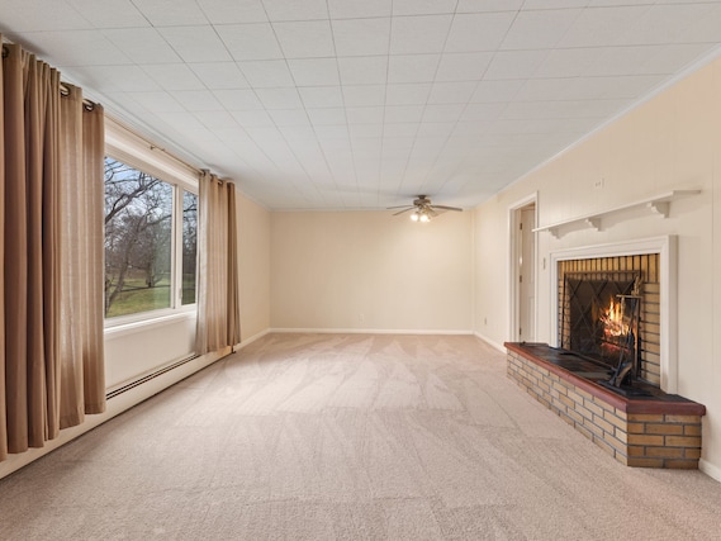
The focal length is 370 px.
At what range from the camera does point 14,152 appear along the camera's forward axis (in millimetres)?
1958

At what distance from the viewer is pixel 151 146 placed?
351 cm

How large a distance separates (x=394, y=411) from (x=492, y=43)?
109 inches

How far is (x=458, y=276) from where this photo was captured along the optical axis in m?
7.32

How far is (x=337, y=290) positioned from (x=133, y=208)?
4.38 m

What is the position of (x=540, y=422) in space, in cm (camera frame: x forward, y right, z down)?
(301, 144, 122)

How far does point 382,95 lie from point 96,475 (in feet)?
10.2

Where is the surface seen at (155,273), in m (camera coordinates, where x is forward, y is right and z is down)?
(3.90, -2.24, 0.03)

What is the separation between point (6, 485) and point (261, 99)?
9.49ft

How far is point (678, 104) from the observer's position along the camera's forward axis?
2.51m

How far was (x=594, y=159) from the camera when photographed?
3.41 metres

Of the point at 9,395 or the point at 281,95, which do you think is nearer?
the point at 9,395

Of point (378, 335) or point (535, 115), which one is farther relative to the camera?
point (378, 335)

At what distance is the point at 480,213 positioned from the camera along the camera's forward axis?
6.92 meters

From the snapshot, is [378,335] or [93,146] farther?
[378,335]

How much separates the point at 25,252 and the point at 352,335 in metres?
5.54

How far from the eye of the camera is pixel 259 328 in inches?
268

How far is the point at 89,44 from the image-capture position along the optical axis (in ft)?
6.80

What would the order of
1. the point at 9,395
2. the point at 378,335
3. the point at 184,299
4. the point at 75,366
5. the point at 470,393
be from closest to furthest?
the point at 9,395 → the point at 75,366 → the point at 470,393 → the point at 184,299 → the point at 378,335

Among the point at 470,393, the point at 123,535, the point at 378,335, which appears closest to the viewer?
the point at 123,535

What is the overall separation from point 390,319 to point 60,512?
596 centimetres

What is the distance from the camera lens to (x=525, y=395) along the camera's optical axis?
3653 millimetres

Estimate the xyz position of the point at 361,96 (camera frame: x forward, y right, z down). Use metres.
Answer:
(2.71, 0.01, -1.28)
